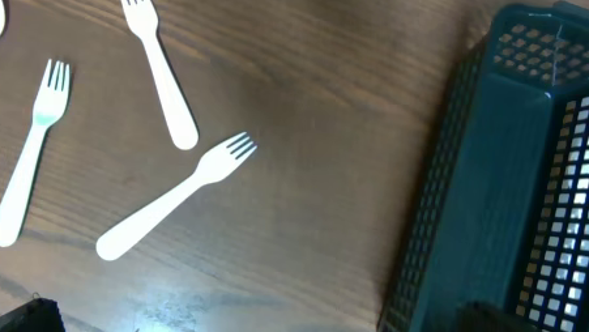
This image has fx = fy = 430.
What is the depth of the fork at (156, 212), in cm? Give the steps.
Physical size ≈ 16.2 cm
Opposite edges: (100, 257), (250, 138)
Apparent size = √((250 − 100)² + (257 − 138)²) = 191 px
Depth = focal length × physical size / apparent size = 430 × 16.2 / 191 = 36.5 cm
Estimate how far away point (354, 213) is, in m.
0.374
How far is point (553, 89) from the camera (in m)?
0.383
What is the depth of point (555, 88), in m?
0.380
